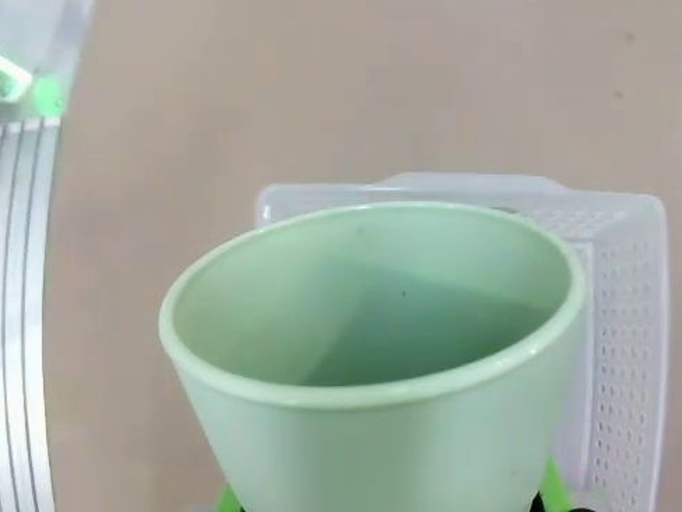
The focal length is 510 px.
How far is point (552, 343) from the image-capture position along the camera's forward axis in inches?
2.79

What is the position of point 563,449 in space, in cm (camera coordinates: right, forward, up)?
(14.2, 28.3, -12.2)

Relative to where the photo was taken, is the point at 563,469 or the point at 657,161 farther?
the point at 657,161

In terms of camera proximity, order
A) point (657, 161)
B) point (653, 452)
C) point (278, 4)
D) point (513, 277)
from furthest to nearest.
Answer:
point (278, 4) > point (657, 161) > point (653, 452) > point (513, 277)

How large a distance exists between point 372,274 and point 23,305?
479 millimetres

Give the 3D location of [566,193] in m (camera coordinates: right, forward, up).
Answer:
(0.112, 0.234, 0.033)

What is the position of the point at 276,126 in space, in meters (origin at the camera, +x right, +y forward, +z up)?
(-0.043, 0.326, 0.086)

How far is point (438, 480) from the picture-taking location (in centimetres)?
7.2

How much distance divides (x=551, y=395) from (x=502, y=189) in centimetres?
17.3

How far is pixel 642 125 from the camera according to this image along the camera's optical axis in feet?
1.024

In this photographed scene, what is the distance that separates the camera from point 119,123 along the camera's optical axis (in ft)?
1.097

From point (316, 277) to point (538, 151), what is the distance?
0.768 ft

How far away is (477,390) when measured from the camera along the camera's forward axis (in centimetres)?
6.5

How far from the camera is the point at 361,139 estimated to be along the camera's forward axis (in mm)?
321

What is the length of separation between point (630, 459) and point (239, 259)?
24.4 cm

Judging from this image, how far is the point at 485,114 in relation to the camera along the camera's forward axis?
0.319m

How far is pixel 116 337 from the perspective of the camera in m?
0.313

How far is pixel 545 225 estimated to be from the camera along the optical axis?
0.276 metres

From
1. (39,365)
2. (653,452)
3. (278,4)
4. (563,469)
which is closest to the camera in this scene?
(653,452)

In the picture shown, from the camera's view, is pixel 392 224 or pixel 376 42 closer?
pixel 392 224

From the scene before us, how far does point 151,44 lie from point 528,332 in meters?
0.347

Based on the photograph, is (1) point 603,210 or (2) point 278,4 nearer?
(1) point 603,210

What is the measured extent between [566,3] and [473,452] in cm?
37.5
